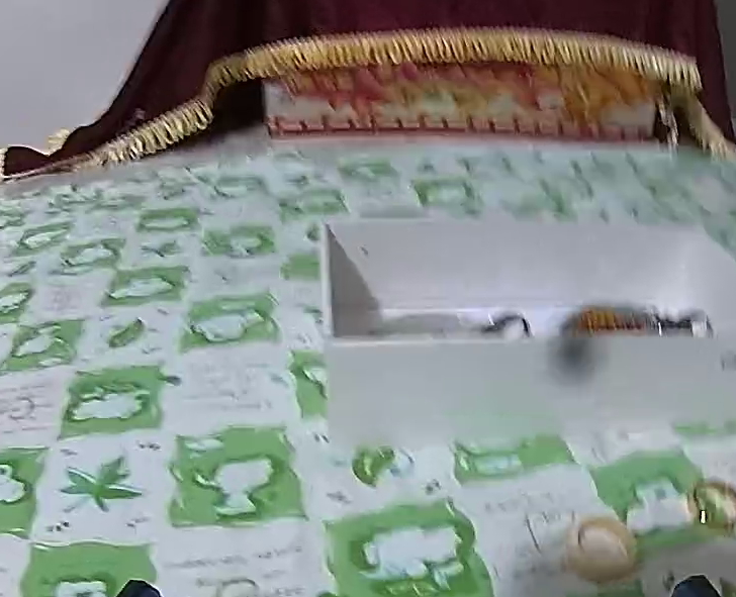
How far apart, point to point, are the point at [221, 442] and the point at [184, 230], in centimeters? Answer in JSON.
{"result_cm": 20.7}
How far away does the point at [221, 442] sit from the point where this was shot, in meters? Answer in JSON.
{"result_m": 0.208}
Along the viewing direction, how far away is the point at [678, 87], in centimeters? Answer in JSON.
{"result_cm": 58.7}
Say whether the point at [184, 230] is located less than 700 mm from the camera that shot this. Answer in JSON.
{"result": true}
